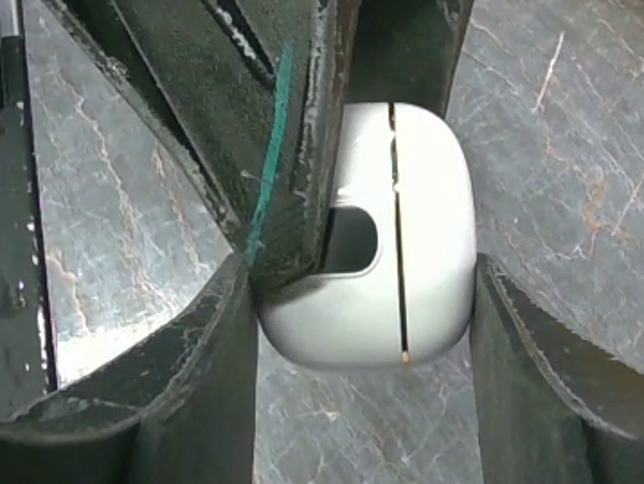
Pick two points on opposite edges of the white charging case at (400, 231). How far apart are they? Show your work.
True span ≈ 5.2 cm
Endpoints: (340, 368), (447, 126)
Span in the image = sqrt((447 - 340)^2 + (368 - 126)^2) = 265 px
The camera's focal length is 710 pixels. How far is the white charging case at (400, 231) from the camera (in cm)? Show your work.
Depth = focal length * true span / span in the image = 710 * 5.2 / 265 = 13.9 cm
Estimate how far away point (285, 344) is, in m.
0.136
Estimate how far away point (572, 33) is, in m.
0.468
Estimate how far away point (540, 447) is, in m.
0.085
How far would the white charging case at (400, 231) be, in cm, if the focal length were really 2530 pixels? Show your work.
Depth = focal length * true span / span in the image = 2530 * 5.2 / 265 = 49.6 cm
